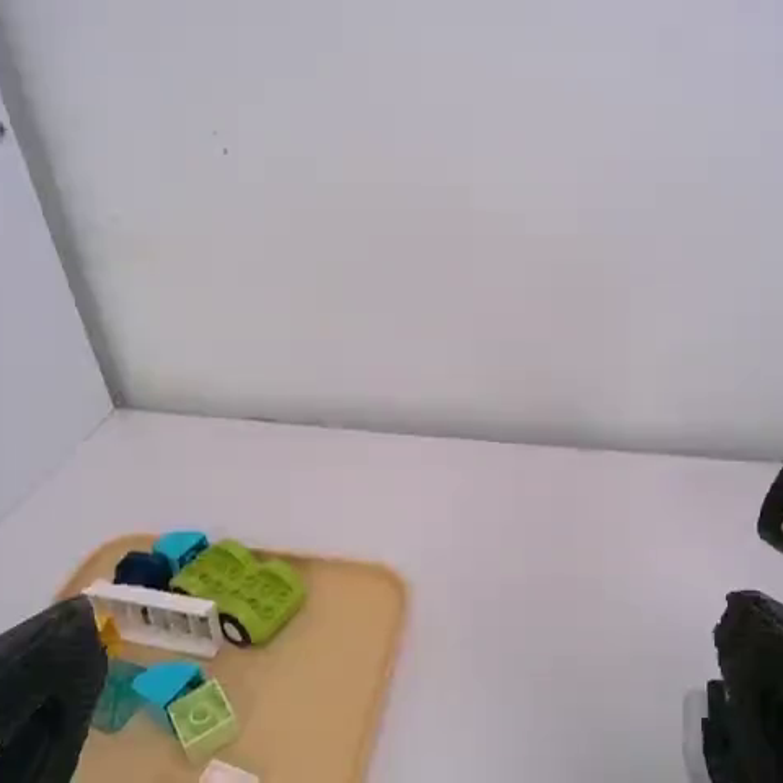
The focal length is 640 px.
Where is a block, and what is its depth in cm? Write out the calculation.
Position in the image: (201, 716)
Endpoints: (187, 694), (219, 748)
Size in the image = √((219 − 187)² + (748 − 694)²) = 63 px
Actual size ≈ 3.7 cm
Depth = focal length × actual size / size in the image = 640 × 3.7 / 63 = 37.6 cm
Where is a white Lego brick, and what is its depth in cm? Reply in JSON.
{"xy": [154, 619], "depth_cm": 44.3}
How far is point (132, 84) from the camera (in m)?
0.548
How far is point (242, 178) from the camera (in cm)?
57.3
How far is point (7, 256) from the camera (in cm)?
56.7
